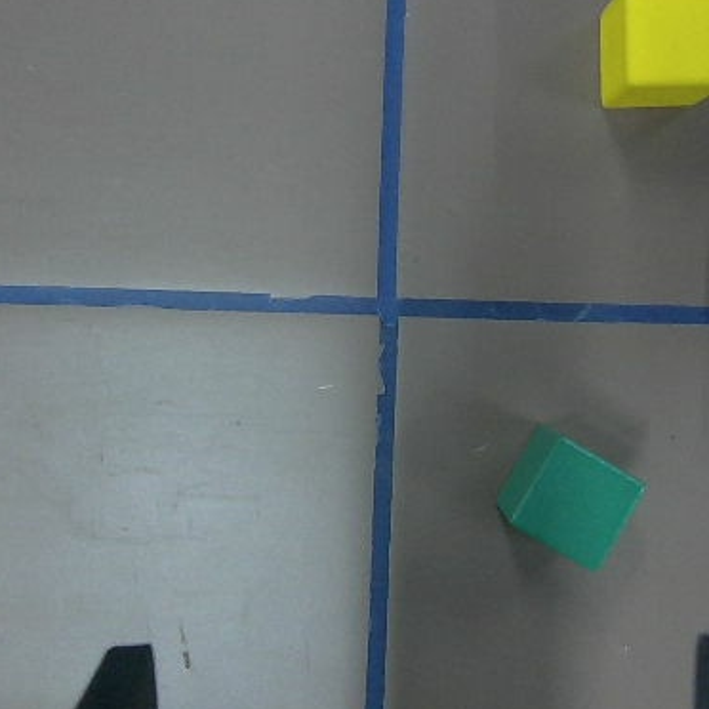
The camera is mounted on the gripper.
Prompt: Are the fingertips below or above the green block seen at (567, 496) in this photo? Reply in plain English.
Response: In the photo, the fingertips are below the green block seen at (567, 496).

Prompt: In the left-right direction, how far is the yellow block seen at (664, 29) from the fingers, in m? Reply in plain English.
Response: Estimate: 0.132 m right.

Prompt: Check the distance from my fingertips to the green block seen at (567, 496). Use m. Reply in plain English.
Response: It measures 0.276 m.

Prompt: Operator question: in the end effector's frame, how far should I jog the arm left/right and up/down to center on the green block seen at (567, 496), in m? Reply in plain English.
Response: It's 0.089 m right and 0.045 m down.

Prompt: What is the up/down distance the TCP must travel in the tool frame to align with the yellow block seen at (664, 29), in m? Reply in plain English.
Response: Target offset 0.174 m up.

